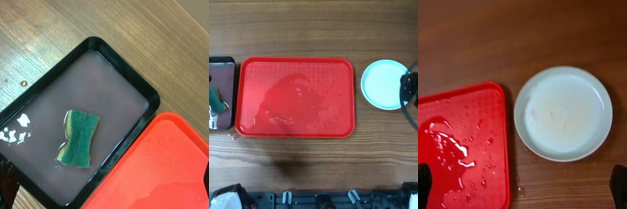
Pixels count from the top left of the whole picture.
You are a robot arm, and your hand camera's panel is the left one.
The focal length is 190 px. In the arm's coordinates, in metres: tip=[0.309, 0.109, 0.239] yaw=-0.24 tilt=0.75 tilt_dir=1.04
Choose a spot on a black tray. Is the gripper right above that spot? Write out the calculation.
Black tray: at (50, 110)
Spot straight below the gripper: (74, 158)
Offset right in the image ≈ -0.046 m
Offset up in the image ≈ 0.082 m
Image right, in the arm's axes = (cos(yaw), sin(yaw)) = (cos(-0.24), sin(-0.24)) = (0.971, -0.238)
Image up, in the arm's axes = (-sin(yaw), cos(yaw)) = (0.238, 0.971)
Move = offset right × image right + offset up × image up = -0.046 × (0.971, -0.238) + 0.082 × (0.238, 0.971) = (-0.025, 0.091) m
Target = tip + move = (0.309, 0.109) + (-0.025, 0.091) = (0.284, 0.200) m
Distance to move = √((-0.025)² + 0.091²) = 0.094 m
Lined up (within 0.02 m)? 0.094 ≥ 0.02, so no
